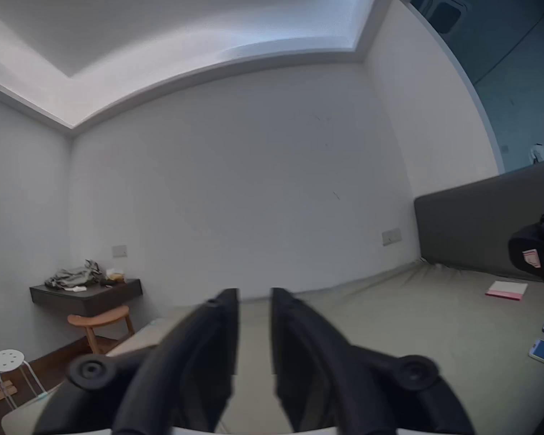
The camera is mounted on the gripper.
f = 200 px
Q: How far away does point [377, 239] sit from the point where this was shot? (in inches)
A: 55.9 inches
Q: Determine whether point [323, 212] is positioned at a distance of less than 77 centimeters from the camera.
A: no
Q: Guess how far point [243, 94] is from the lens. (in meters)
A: 1.475 meters
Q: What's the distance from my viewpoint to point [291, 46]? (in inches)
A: 55.6 inches
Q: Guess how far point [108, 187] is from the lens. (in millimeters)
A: 1433 millimeters
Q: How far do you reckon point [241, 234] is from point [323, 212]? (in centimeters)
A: 60.1 centimeters
